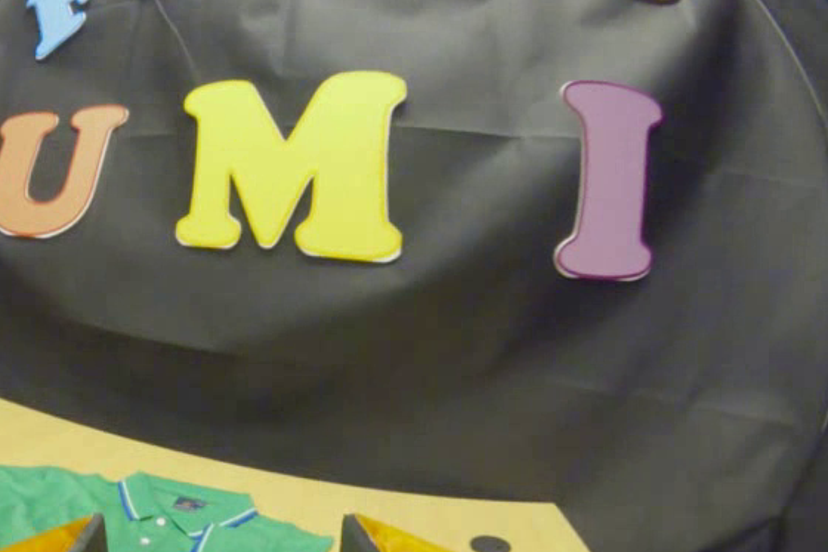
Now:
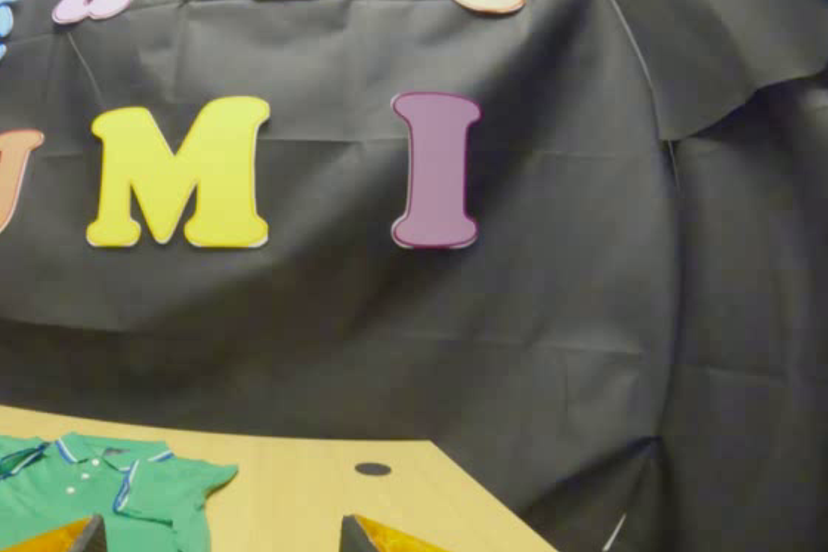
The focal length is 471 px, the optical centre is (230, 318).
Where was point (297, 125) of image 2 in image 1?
[439, 111]
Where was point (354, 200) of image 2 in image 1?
[511, 212]
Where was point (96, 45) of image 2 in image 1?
[188, 10]
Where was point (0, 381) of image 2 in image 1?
[71, 392]
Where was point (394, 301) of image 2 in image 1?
[542, 341]
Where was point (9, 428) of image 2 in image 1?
[69, 457]
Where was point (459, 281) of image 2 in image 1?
[620, 323]
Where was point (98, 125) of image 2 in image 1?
[192, 100]
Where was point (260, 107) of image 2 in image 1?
[394, 85]
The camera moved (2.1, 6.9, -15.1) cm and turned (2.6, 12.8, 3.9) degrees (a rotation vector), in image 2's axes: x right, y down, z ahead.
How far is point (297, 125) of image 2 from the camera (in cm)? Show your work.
In image 1: (439, 111)
Lens distortion: too large to triangulate
Estimated depth ≈ 75.6 cm
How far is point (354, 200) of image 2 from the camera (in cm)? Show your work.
In image 1: (511, 212)
Lens distortion: too large to triangulate
Estimated depth ≈ 73.3 cm
